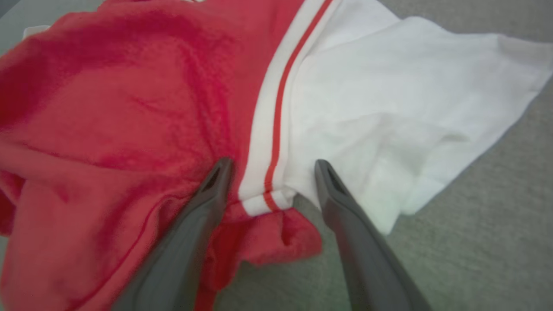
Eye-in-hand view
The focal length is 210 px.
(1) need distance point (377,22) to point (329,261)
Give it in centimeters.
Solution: around 14.2 cm
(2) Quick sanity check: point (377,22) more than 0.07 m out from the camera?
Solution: yes
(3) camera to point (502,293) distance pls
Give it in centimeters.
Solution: around 7.9 cm
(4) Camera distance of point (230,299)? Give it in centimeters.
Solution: around 9.4 cm
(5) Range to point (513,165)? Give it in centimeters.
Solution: around 9.6 cm
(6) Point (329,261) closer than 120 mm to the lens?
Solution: yes
